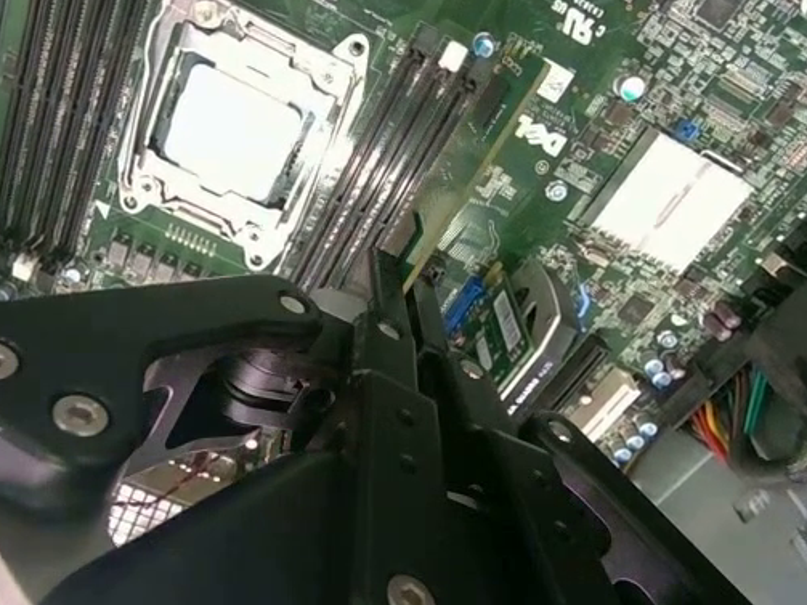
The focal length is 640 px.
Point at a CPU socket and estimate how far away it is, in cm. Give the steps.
Position in the image: (243, 106)
Endpoints: (142, 69), (335, 160)
Span in the image = √((335 - 142)² + (160 - 69)²) = 213 px
Real span ≈ 7.7 cm
Distance = focal length · real span / span in the image = 640 · 7.7 / 213 = 23.1 cm
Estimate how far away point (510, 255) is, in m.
0.26
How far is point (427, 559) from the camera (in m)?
0.07
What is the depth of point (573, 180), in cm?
24.5
